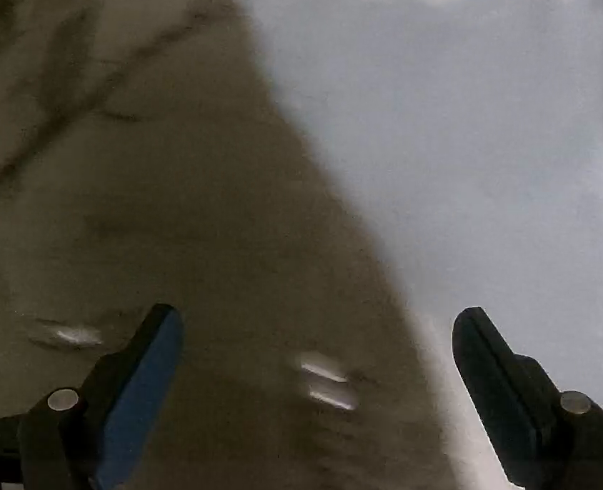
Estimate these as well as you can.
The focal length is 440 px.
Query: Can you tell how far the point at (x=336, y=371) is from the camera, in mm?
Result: Depth: 152 millimeters.
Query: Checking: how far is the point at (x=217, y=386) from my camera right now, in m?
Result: Looks like 0.156 meters.
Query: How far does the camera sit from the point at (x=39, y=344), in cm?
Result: 20.3 centimeters from the camera.
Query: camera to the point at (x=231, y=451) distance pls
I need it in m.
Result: Roughly 0.145 meters.
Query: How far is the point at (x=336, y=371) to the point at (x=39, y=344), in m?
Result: About 0.162 meters, straight-line.
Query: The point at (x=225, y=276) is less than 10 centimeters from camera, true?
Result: no
